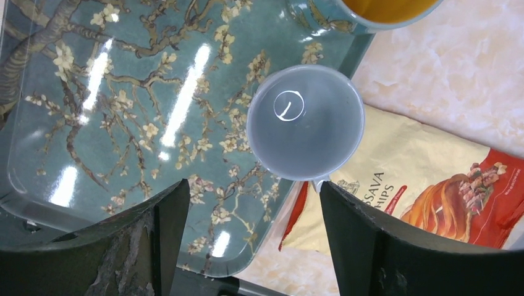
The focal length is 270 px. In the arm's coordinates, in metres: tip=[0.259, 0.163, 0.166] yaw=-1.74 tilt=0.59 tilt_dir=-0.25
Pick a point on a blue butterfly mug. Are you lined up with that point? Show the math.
Blue butterfly mug: pixel (353, 16)
Spot straight below the gripper: (252, 159)
Gap right in the image ≈ 0.056 m
Gap up in the image ≈ 0.093 m
Image right, in the arm's axes = (cos(yaw), sin(yaw)) = (cos(-1.74), sin(-1.74)) = (-0.168, -0.986)
Image up, in the arm's axes = (-sin(yaw), cos(yaw)) = (0.986, -0.168)
Move = gap right × image right + gap up × image up = 0.056 × (-0.168, -0.986) + 0.093 × (0.986, -0.168) = (0.082, -0.071) m
Goal = tip + move = (0.259, 0.163) + (0.082, -0.071) = (0.341, 0.092) m
Length of the move = √(0.082² + (-0.071)²) = 0.108 m
Lined up (within 0.02 m)? 0.108 ≥ 0.02, so no
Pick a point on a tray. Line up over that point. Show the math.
Tray: pixel (131, 76)
Spot straight below the gripper: (252, 159)
Gap right in the image ≈ -0.117 m
Gap up in the image ≈ 0.056 m
Image right, in the arm's axes = (cos(yaw), sin(yaw)) = (cos(-1.74), sin(-1.74)) = (-0.168, -0.986)
Image up, in the arm's axes = (-sin(yaw), cos(yaw)) = (0.986, -0.168)
Move = gap right × image right + gap up × image up = -0.117 × (-0.168, -0.986) + 0.056 × (0.986, -0.168) = (0.075, 0.106) m
Goal = tip + move = (0.259, 0.163) + (0.075, 0.106) = (0.334, 0.269) m
Length of the move = √(0.075² + 0.106²) = 0.130 m
Lined up before moving (within 0.02 m)? 0.130 ≥ 0.02, so no
